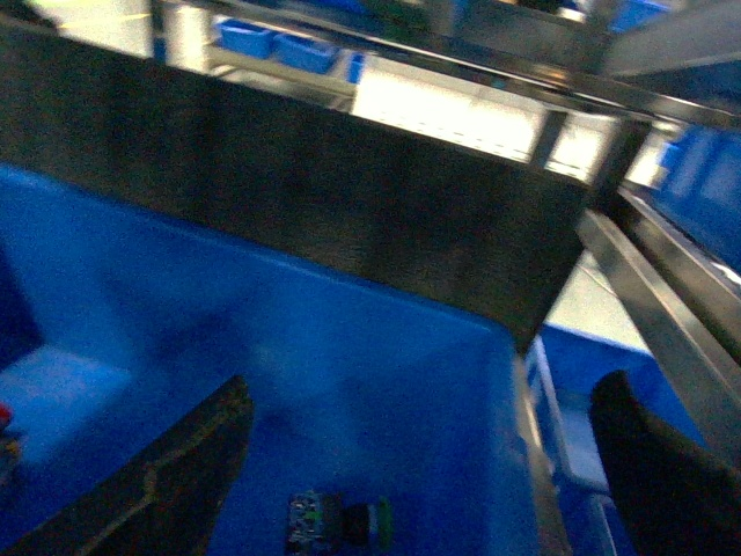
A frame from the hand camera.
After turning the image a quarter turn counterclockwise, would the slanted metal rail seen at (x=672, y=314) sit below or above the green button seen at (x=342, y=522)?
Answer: above
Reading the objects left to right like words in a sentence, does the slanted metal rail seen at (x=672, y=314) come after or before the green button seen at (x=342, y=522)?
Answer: after
